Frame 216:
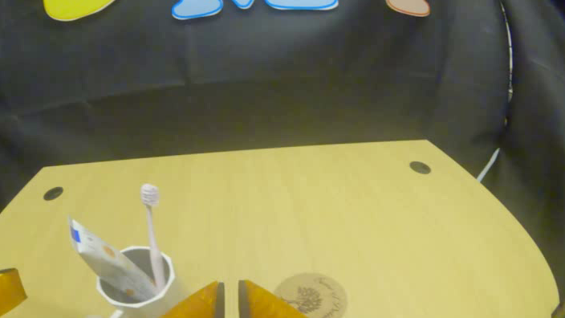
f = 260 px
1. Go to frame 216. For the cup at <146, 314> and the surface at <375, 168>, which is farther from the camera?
surface at <375, 168>
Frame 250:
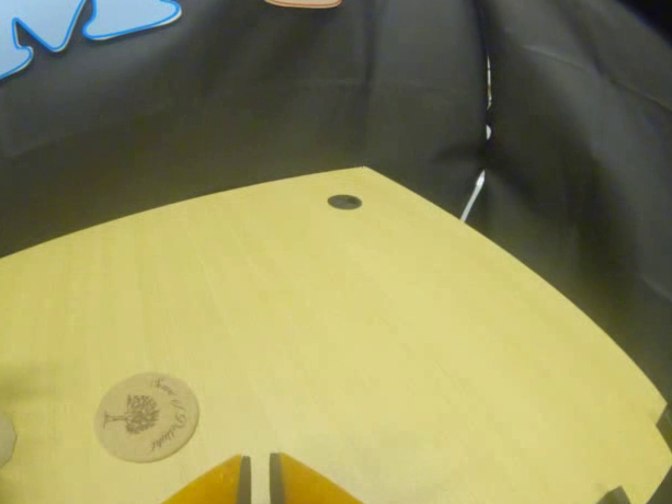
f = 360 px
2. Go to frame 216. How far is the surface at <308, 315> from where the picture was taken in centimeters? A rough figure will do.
23
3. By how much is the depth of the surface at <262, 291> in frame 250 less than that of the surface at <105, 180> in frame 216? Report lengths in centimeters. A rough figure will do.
8
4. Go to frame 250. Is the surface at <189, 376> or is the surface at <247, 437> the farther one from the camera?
surface at <189, 376>
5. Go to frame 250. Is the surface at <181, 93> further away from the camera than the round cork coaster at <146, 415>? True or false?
True
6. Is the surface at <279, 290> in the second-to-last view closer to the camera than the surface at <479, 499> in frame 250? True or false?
False
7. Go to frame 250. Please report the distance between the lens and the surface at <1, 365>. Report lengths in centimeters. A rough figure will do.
24
